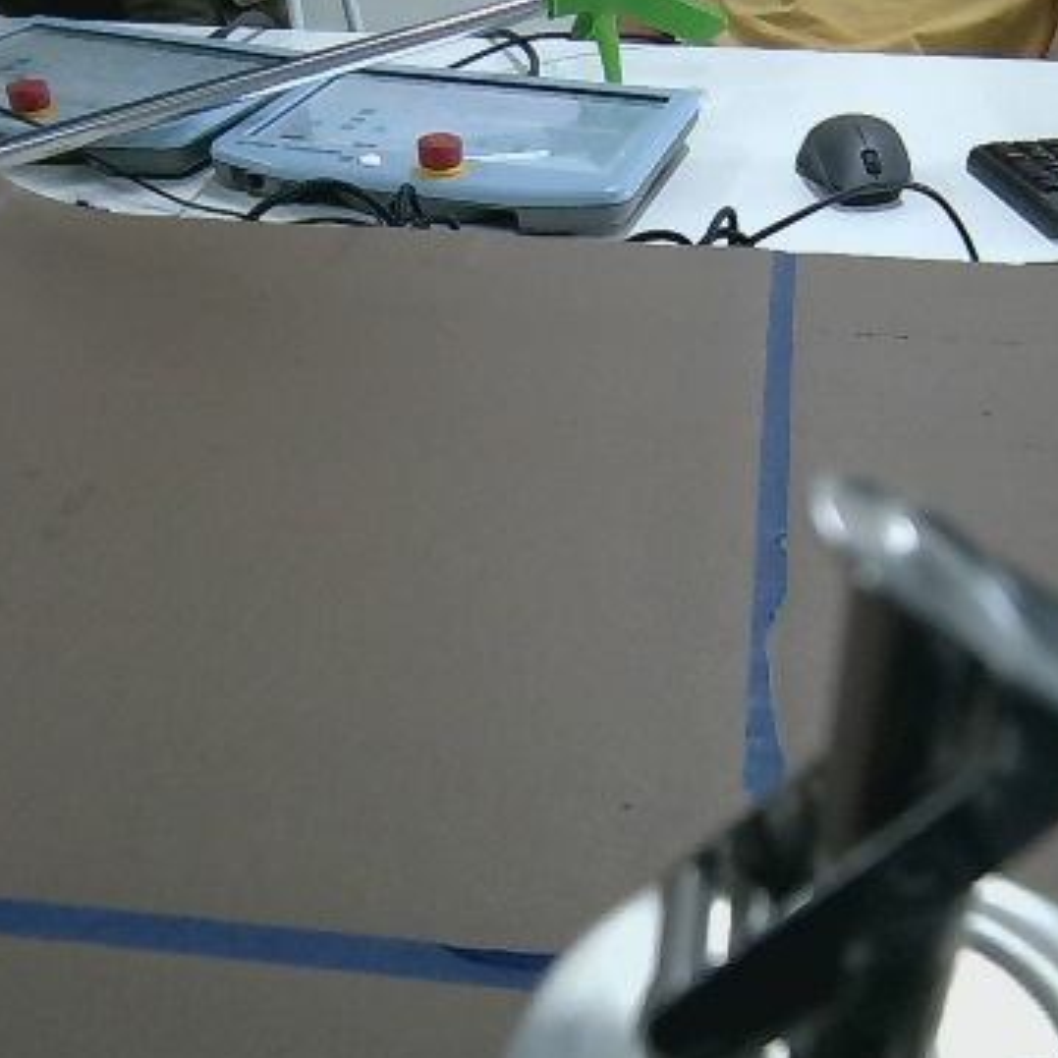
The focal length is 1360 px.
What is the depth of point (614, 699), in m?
0.371
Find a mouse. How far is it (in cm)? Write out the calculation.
Position in the image: (856, 154)
Edge pixels: (797, 159), (909, 159)
Apparent size = 909 - 797 = 112 px
Physical size ≈ 7.8 cm
Depth = focal length × physical size / apparent size = 1360 × 7.8 / 112 = 94.7 cm
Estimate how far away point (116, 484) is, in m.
0.454
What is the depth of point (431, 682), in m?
0.376
